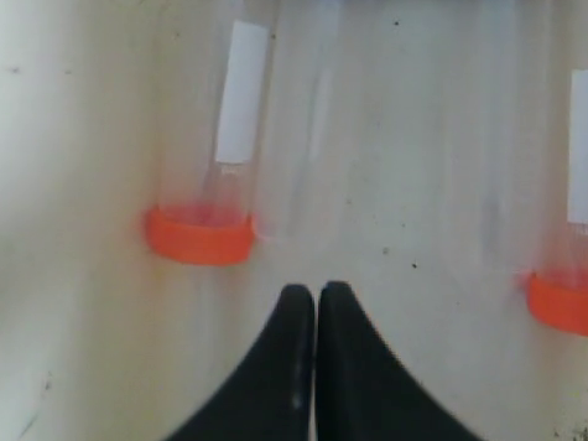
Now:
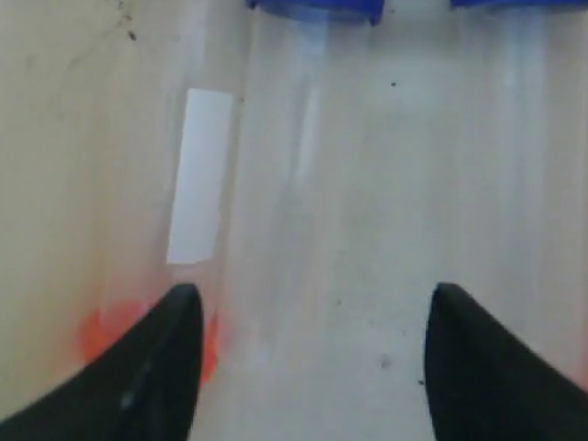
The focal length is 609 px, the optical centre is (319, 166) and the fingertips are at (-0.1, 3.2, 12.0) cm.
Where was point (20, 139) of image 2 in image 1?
[102, 60]
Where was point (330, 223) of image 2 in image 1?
[344, 136]
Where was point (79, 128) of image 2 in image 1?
[142, 56]
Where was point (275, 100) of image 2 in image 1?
[301, 36]
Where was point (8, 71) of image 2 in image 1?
[96, 3]
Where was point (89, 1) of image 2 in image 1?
out of view
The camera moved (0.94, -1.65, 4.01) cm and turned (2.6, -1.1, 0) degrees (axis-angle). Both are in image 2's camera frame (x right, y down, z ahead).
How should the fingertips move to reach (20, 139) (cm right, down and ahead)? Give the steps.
In image 1: (102, 60)
Lens distortion: small
Without the rotation = (102, 60) rotated by (-2.6, 1.1, 0) degrees = (117, 89)
Shift in x = 117 - 20 = 97 px
Pixels from centre = 117 - 319 = -202 px
Depth = (focal length * move right - pixels from centre * move ahead) / shift = (609 * 0.94 - (-202) * 4.01) / 97 = (572.46 - (-810.02)) / 97 = 1382.48 / 97 = 14.3 cm
Right of the camera = (x - centre x) * depth / focal length = (20 - 319) * 14.3 / 609 = -7.0 cm
Down from the camera = (y - centre y) * depth / focal length = (139 - 166) * 14.3 / 609 = -0.6 cm
Offset = (right, down, depth) - fingertips = (-7.0, -0.6, 14.3) - (-0.1, 3.2, 12.0) = (-6.9, -3.8, 2.3) cm
Between the fingers? no
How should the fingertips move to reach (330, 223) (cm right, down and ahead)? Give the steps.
In image 1: (344, 136)
Lens distortion: small
Without the rotation = (344, 136) rotated by (-2.6, 1.1, 0) degrees = (356, 164)
Shift in y = 164 - 223 = -59 px
Pixels from centre = 164 - 166 = -2 px
Depth = (focal length * move down - pixels from centre * move ahead) / shift = (609 * (-1.65) - (-2) * 4.01) / (-59) = (-1004.85 - (-8.02)) / (-59) = -996.83 / (-59) = 16.9 cm
Right of the camera = (x - centre x) * depth / focal length = (330 - 319) * 16.9 / 609 = 0.3 cm
Down from the camera = (y - centre y) * depth / focal length = (223 - 166) * 16.9 / 609 = 1.6 cm
Offset = (right, down, depth) - fingertips = (0.3, 1.6, 16.9) - (-0.1, 3.2, 12.0) = (0.4, -1.6, 4.9) cm
Between the fingers? no
